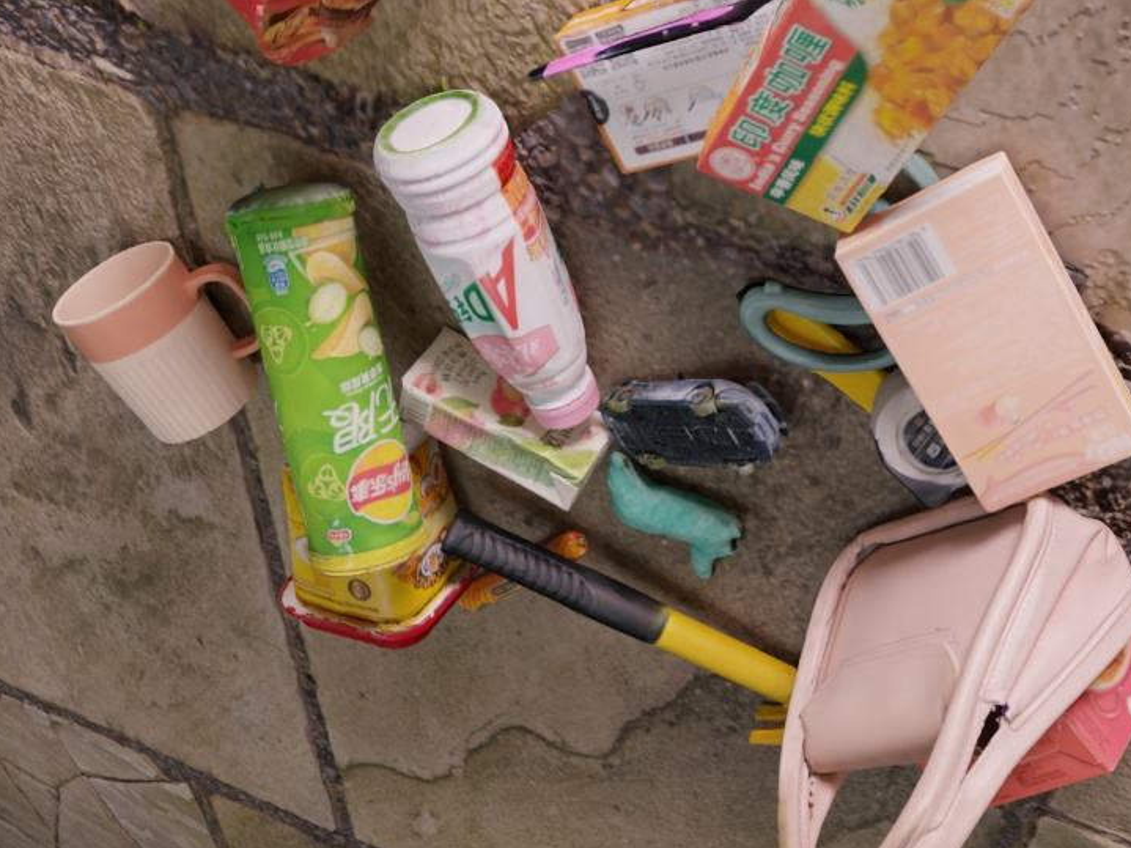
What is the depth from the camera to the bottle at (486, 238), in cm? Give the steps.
Edges: (417, 100), (582, 424)
True size parallel to the image plane ≈ 19.4 cm
Apparent size = sqrt((582 - 417)^2 + (424 - 100)^2) = 364 px
Focal length ≈ 1440 px
Distance = focal length * true size / apparent size = 1440 * 19.4 / 364 = 76.7 cm
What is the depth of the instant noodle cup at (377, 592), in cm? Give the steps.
Edges: (412, 448), (411, 646)
True size parallel to the image plane ≈ 13.2 cm
Apparent size = sqrt((412 - 411)^2 + (646 - 448)^2) = 198 px
Distance = focal length * true size / apparent size = 1440 * 13.2 / 198 = 96.0 cm
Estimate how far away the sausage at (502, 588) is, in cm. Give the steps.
Edges: (458, 604), (586, 537)
True size parallel to the image plane ≈ 10.1 cm
Apparent size = sqrt((586 - 458)^2 + (604 - 537)^2) = 144 px
Distance = focal length * true size / apparent size = 1440 * 10.1 / 144 = 101.0 cm
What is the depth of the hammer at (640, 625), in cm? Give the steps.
Edges: (442, 538), (786, 710)
True size parallel to the image plane ≈ 25.2 cm
Apparent size = sqrt((786 - 442)^2 + (710 - 538)^2) = 385 px
Distance = focal length * true size / apparent size = 1440 * 25.2 / 385 = 94.3 cm
